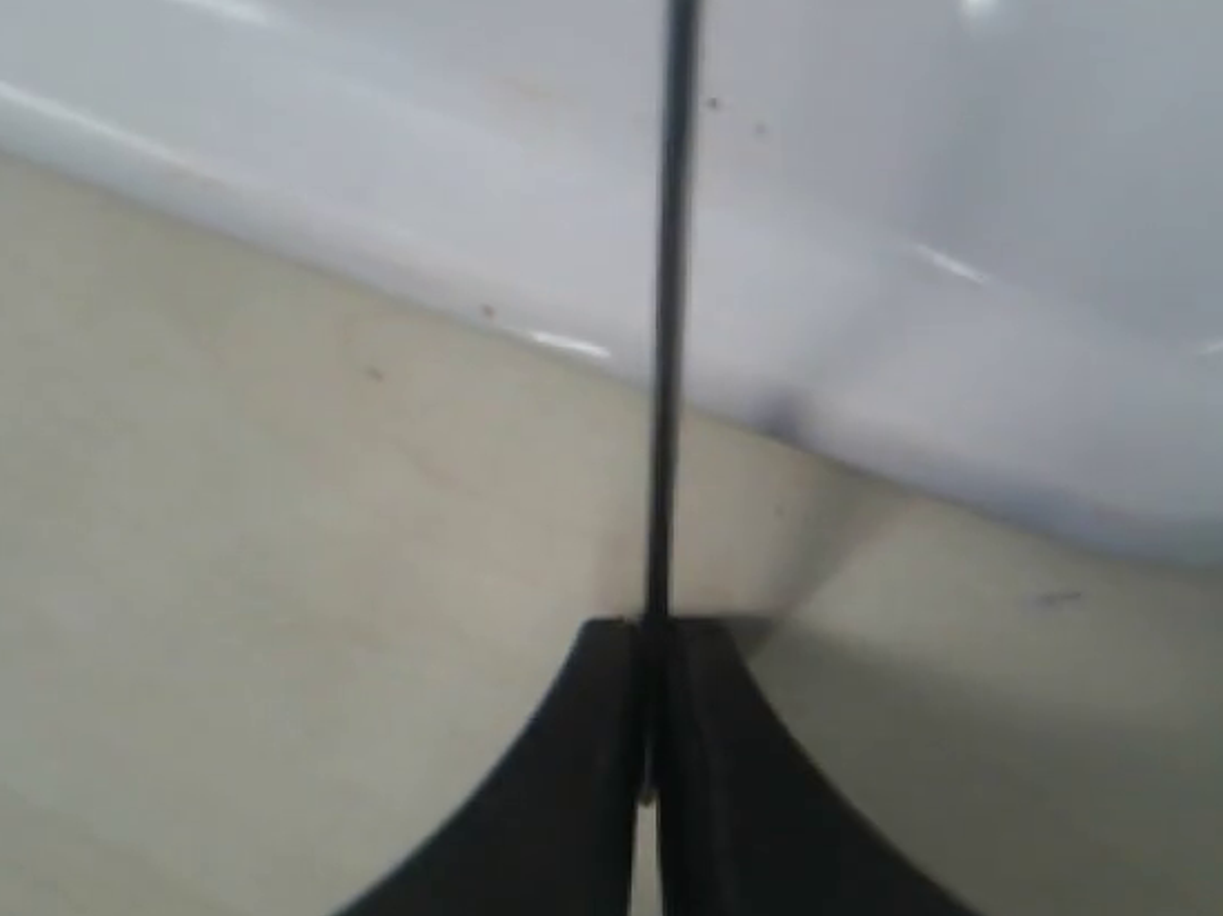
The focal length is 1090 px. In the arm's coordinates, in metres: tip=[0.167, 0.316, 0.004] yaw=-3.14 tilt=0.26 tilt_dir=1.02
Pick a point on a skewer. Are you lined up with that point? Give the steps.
Skewer: pixel (668, 254)
Going straight down, the gripper lands at: (662, 659)
Offset right in the image ≈ 0.000 m
Offset up in the image ≈ 0.051 m
Image right, in the arm's axes = (cos(yaw), sin(yaw)) = (cos(-3.14), sin(-3.14)) = (-1.000, -0.002)
Image up, in the arm's axes = (-sin(yaw), cos(yaw)) = (0.002, -1.000)
Move = offset right × image right + offset up × image up = 0.000 × (-1.000, -0.002) + 0.051 × (0.002, -1.000) = (0.000, -0.051) m
Goal = tip + move = (0.167, 0.316) + (0.000, -0.051) = (0.167, 0.265) m
Length of the move = √(0.000² + (-0.051)²) = 0.051 m
Lined up (within 0.02 m)? 0.051 ≥ 0.02, so no
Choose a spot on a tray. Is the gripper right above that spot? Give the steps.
Tray: pixel (1019, 187)
Going straight down, the gripper lands at: (662, 659)
Offset right in the image ≈ 0.028 m
Offset up in the image ≈ 0.058 m
Image right, in the arm's axes = (cos(yaw), sin(yaw)) = (cos(-3.14), sin(-3.14)) = (-1.000, -0.002)
Image up, in the arm's axes = (-sin(yaw), cos(yaw)) = (0.002, -1.000)
Move = offset right × image right + offset up × image up = 0.028 × (-1.000, -0.002) + 0.058 × (0.002, -1.000) = (-0.028, -0.058) m
Goal = tip + move = (0.167, 0.316) + (-0.028, -0.058) = (0.139, 0.258) m
Length of the move = √((-0.028)² + (-0.058)²) = 0.064 m
Lined up (within 0.02 m)? 0.064 ≥ 0.02, so no
